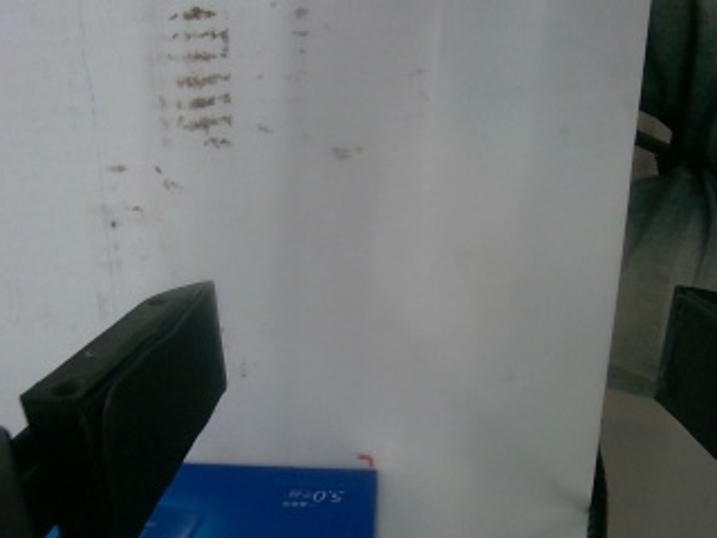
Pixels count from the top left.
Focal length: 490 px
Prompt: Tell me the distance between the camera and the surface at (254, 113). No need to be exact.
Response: 27cm.

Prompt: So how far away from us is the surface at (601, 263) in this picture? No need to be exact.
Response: 27cm.

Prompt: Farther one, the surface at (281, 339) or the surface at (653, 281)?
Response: The surface at (653, 281).

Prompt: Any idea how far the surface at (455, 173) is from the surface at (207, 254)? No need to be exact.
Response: 15cm.

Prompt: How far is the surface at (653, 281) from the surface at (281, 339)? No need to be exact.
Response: 30cm.

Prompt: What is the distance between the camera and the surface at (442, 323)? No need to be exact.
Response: 29cm.

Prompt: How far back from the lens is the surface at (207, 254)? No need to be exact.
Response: 29cm.

